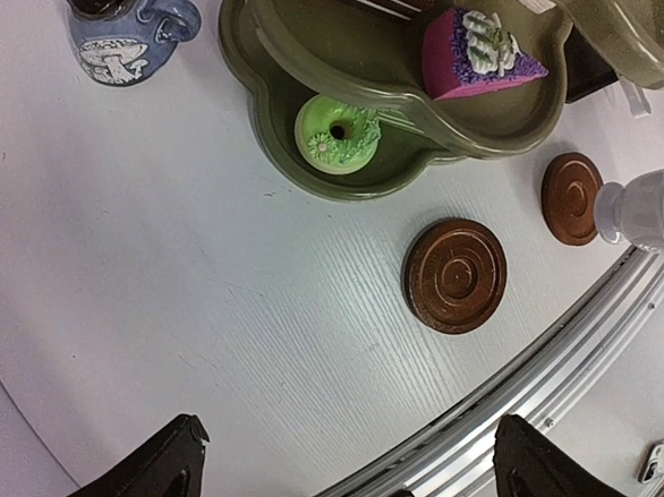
The TCP, moving up or down in the tool frame to center on the green doughnut, needs to go 35 mm up.
Along where the gripper points, the separation between its tips and the coaster at (454,275) is 245 mm.
From where the picture was taken, the green doughnut is about 304 mm away.
Centering the tool tip on the green doughnut calls for a sideways translation of 11 mm to the left.
The coaster at (454,275) lies to the gripper's right.
